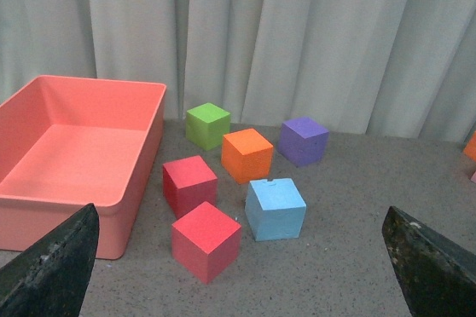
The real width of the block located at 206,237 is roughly 81 millimetres.
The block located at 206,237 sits 386 millimetres from the camera.
